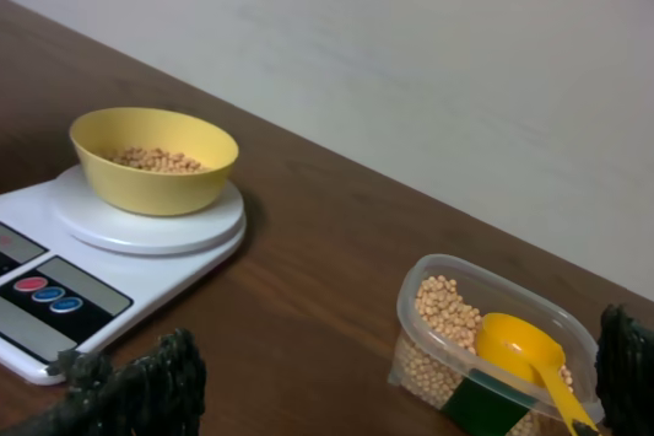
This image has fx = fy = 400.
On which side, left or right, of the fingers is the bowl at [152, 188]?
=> left
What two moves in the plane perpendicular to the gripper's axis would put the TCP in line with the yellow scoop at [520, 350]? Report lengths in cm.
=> right: 9.3 centimeters / down: 13.1 centimeters
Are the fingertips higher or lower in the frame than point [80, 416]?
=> higher
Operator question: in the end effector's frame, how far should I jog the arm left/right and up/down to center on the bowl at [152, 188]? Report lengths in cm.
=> left: 17.2 centimeters / down: 2.8 centimeters
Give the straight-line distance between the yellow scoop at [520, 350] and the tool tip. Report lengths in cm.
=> approx. 21.7 centimeters
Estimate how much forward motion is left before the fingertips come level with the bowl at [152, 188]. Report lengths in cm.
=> approx. 19.7 centimeters
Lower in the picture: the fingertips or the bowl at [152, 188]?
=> the fingertips
